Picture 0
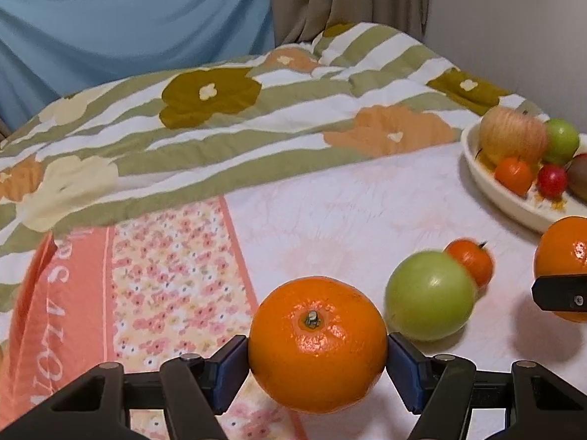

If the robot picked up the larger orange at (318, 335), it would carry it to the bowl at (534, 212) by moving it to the right in the frame.
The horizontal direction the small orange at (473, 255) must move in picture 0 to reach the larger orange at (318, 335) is left.
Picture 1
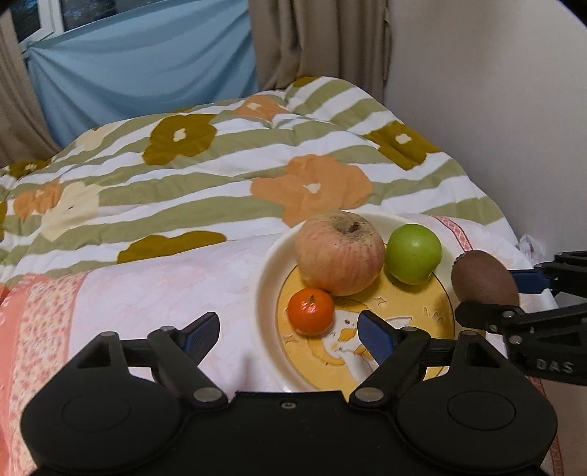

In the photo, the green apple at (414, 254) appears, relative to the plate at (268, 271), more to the right.
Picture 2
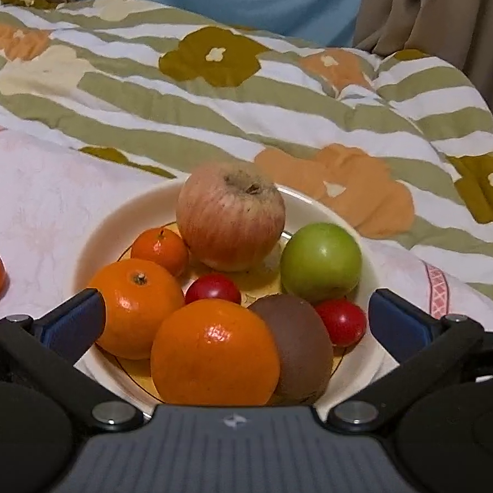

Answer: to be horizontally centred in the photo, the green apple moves left.
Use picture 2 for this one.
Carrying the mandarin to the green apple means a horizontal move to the right in the frame.
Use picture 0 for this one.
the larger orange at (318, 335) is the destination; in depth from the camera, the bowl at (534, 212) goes closer
